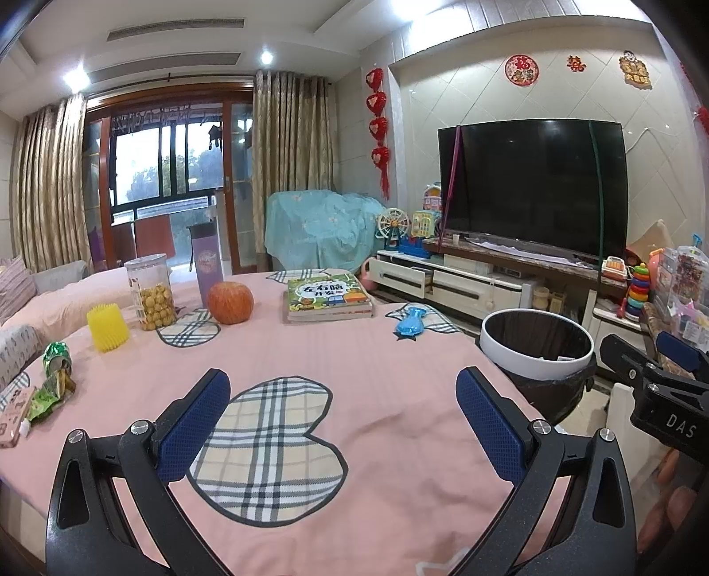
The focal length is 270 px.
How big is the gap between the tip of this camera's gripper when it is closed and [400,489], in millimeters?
141

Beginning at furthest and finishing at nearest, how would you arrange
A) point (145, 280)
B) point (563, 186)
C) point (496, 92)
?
point (496, 92) → point (563, 186) → point (145, 280)

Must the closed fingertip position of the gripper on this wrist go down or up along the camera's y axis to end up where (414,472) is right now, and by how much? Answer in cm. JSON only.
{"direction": "down", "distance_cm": 11.9}

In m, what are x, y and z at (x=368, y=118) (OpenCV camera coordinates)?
(0.261, -1.652, 2.240)

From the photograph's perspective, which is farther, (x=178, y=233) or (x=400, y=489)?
(x=178, y=233)

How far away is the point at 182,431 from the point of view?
68 millimetres

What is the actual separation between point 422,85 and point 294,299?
85.35 inches

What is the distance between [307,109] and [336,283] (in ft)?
8.83

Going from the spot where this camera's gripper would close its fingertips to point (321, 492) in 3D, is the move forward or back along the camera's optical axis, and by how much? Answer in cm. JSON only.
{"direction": "forward", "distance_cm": 4.6}

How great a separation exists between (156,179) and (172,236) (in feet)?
2.98

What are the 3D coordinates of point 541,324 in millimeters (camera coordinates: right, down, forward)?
(375, 62, 409)

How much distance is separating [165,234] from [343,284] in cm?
372.8

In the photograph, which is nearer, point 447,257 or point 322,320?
point 322,320

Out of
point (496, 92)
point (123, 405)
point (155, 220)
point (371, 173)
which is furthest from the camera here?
point (155, 220)

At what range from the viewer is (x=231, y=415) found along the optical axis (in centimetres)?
26.7

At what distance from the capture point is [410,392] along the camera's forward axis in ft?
0.98

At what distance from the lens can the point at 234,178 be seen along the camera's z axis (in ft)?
8.21

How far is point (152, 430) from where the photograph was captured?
0.199ft

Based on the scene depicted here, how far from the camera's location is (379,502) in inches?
6.48

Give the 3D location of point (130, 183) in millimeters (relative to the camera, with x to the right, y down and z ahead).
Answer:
(-2997, -1538, 2796)

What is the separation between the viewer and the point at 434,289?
64.02 inches

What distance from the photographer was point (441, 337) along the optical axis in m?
0.41

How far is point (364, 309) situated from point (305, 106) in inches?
111.06

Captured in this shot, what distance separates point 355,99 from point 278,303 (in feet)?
8.93

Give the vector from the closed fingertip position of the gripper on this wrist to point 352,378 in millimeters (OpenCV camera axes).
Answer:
(15, 75, 205)

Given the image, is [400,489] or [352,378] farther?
[352,378]

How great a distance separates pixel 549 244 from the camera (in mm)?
1122
